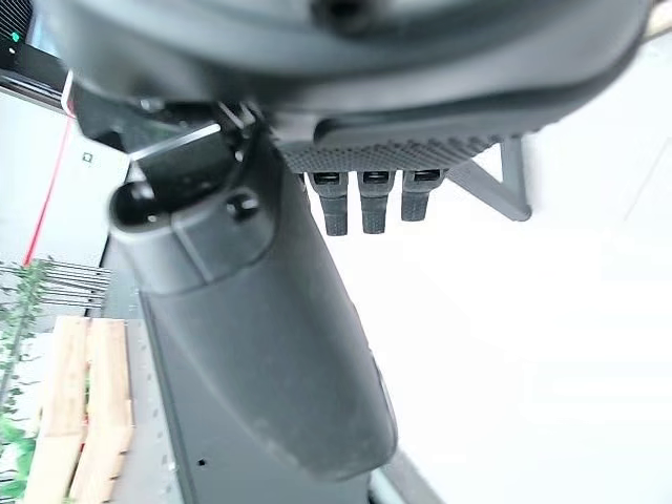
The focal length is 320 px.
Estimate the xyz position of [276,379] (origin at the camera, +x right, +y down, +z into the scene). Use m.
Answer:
(-0.011, 0.023, 0.061)

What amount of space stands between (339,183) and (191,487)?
488 millimetres

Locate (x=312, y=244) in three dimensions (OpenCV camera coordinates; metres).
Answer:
(-0.004, -0.003, 0.061)

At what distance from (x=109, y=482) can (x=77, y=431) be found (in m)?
0.112

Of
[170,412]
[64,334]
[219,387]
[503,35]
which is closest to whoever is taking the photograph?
[503,35]

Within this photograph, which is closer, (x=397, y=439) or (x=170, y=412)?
(x=397, y=439)

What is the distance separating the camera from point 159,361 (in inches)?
24.13

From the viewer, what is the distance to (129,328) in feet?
2.609

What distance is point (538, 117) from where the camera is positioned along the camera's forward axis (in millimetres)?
52

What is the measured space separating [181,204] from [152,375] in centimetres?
66.0

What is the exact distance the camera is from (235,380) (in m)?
0.060

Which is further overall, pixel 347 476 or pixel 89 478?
pixel 89 478

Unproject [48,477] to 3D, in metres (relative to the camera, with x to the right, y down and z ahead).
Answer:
(-0.459, 0.349, 0.496)

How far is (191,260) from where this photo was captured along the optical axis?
0.161 ft

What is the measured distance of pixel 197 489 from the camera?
1.385ft

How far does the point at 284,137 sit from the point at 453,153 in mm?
42

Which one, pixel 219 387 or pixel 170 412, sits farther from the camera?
pixel 170 412

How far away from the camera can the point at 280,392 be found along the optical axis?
6.2 cm

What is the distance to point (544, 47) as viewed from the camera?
0.138ft

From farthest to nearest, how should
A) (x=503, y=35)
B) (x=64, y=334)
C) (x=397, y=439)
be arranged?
(x=64, y=334) → (x=397, y=439) → (x=503, y=35)

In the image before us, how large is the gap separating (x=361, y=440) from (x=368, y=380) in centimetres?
1.5

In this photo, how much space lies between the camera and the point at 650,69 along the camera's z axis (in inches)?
16.08

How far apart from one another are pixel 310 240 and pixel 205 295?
2.1 cm
